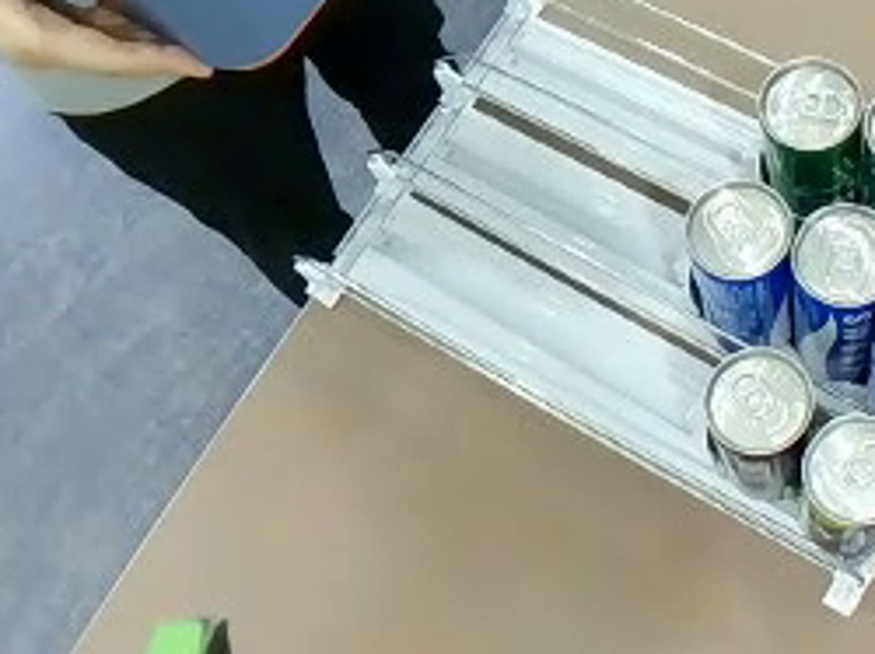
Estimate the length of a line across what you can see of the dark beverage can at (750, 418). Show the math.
Physical size ≈ 4.9 cm
Edges: (703, 407), (805, 432)
Apparent size = √((805 − 703)² + (432 − 407)²) = 105 px
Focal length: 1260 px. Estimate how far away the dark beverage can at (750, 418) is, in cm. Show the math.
Depth = focal length × physical size / apparent size = 1260 × 4.9 / 105 = 58.8 cm
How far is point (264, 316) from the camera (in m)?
1.773
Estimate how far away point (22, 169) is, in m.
1.954
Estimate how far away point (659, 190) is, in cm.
75.6
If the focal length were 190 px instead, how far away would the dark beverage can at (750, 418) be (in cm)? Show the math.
Depth = focal length × physical size / apparent size = 190 × 4.9 / 105 = 8.9 cm
